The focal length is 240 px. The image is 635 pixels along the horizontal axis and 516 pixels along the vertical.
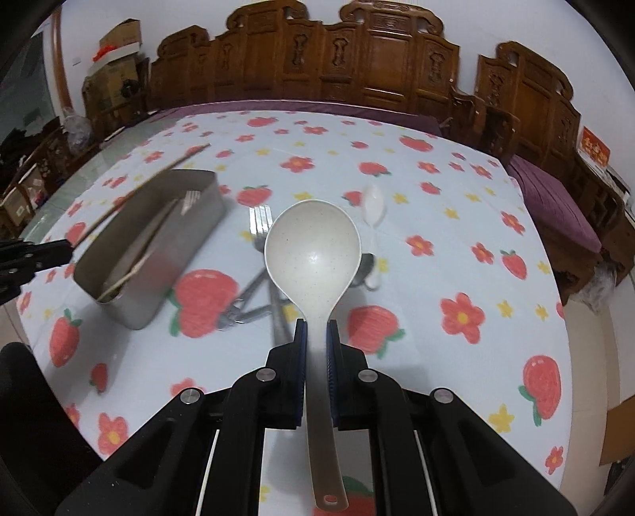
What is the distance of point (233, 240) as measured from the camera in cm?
27.6

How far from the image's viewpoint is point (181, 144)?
48.3 cm

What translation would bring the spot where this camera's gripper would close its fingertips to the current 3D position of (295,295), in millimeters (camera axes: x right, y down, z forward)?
(-13, -21, 3)

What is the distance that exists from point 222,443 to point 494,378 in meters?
0.240

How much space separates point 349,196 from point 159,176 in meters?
0.281

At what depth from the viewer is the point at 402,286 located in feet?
0.780

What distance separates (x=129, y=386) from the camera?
6.40 inches

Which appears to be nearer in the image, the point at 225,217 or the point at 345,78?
the point at 225,217

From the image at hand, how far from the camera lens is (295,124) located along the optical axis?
51.8 cm

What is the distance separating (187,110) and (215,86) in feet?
0.788

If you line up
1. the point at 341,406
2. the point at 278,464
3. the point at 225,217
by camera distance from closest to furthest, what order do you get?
the point at 341,406, the point at 278,464, the point at 225,217

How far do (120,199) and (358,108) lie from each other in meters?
1.031

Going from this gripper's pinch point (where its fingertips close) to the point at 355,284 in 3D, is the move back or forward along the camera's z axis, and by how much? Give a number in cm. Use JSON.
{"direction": "forward", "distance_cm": 10.7}

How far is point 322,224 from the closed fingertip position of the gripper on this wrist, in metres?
0.062

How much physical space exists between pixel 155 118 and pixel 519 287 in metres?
1.926

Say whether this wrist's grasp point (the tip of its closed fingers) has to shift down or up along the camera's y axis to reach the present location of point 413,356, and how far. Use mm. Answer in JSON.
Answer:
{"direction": "down", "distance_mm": 41}

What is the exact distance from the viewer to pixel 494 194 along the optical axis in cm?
36.2

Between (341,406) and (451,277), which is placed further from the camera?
(451,277)

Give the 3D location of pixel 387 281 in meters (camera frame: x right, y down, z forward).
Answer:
(0.072, 0.014, 0.241)

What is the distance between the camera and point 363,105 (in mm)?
1016

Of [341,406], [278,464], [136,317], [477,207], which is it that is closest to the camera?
[341,406]

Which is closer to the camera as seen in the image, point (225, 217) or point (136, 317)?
point (136, 317)

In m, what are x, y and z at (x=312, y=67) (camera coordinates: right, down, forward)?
(-0.021, -1.044, 0.961)

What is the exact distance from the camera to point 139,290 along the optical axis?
0.607 ft

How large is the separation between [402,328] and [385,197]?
19.8 cm

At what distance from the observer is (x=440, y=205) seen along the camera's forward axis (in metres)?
0.325

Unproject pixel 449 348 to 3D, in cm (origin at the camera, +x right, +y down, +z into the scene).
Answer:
(12.4, 7.5, 19.5)
